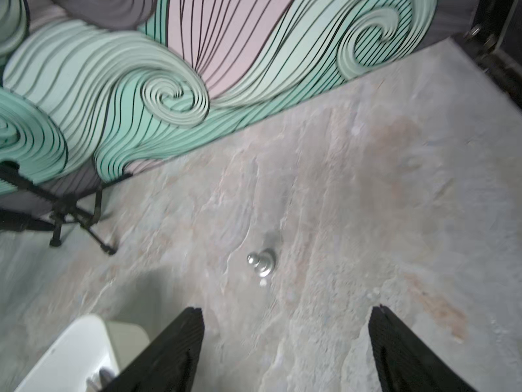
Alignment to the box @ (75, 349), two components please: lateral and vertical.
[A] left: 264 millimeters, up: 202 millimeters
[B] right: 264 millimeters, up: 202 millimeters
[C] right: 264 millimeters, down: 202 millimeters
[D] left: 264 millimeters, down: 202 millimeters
D
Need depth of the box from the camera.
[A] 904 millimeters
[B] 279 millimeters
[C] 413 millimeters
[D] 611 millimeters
B
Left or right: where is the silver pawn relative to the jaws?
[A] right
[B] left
B
